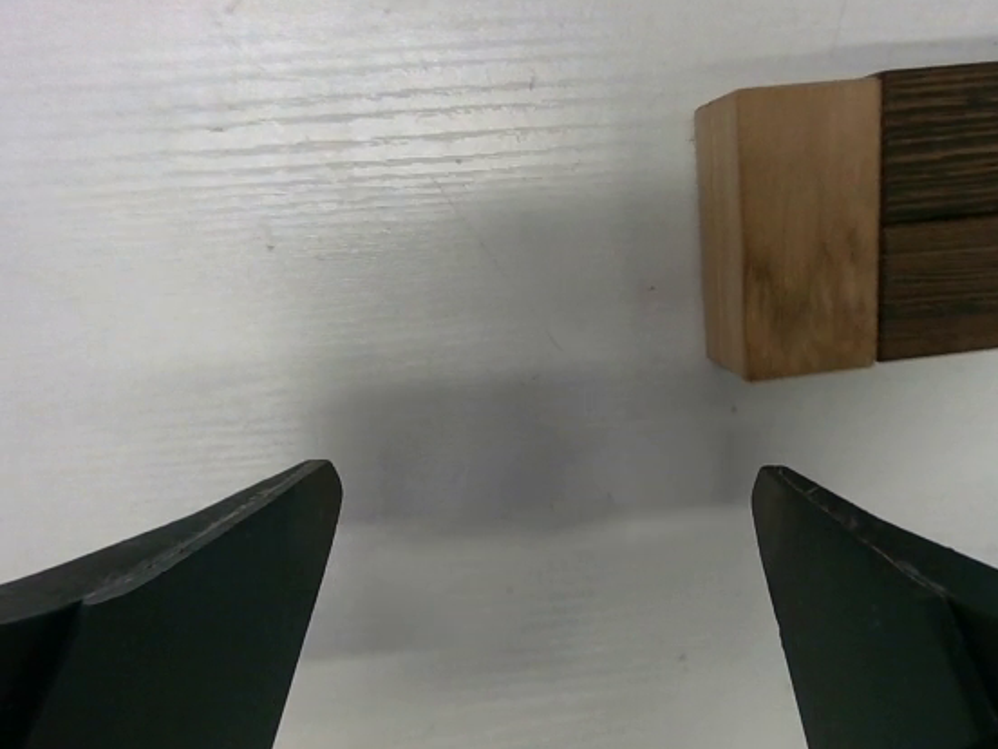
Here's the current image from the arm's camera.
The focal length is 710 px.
- Should the camera pan left to bring the mid-brown wood block at (789, 152) to the centre of the shot?
- no
- Scanning sideways across the image, starting from which edge, right or left, would the mid-brown wood block at (789, 152) turn up sooner?
- right
